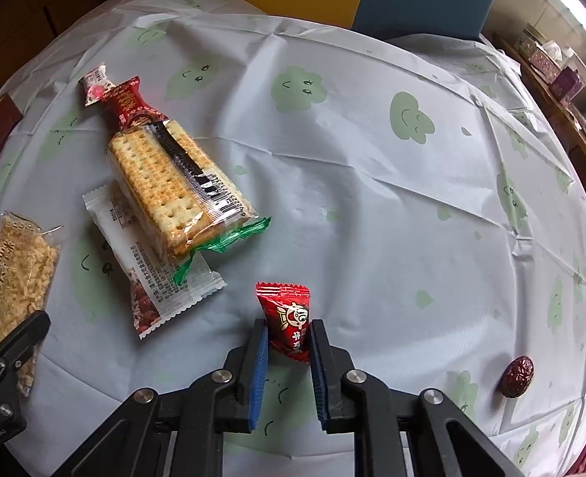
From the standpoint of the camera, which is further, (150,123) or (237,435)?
(150,123)

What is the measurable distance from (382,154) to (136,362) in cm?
19.6

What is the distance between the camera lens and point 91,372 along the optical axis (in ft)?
0.308

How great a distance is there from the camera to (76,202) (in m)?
0.126

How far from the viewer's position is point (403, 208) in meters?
0.152

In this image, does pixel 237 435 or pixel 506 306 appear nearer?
pixel 237 435

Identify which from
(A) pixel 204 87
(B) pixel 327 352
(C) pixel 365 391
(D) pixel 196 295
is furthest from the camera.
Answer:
(A) pixel 204 87

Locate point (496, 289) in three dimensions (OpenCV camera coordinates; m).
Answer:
(0.149, 0.033, 0.141)

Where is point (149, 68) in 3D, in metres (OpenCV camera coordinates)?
(-0.133, -0.164, 0.175)

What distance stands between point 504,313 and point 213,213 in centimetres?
20.3

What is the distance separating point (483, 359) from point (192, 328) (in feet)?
0.593

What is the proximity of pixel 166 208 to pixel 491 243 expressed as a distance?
0.213 meters

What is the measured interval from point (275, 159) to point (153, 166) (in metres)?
0.072

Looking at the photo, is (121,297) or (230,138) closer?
(121,297)

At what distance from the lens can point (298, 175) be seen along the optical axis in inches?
5.91

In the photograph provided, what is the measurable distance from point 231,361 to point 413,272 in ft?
0.360

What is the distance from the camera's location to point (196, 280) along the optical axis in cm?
11.3

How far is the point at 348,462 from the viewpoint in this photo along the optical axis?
0.310 feet

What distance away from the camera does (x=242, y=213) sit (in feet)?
0.397

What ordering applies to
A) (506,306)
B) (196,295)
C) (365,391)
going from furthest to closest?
(506,306) → (196,295) → (365,391)

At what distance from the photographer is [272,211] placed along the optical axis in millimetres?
140

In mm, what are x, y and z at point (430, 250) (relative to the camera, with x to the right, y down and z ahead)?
(86, 6, 144)

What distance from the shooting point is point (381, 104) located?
18.5cm
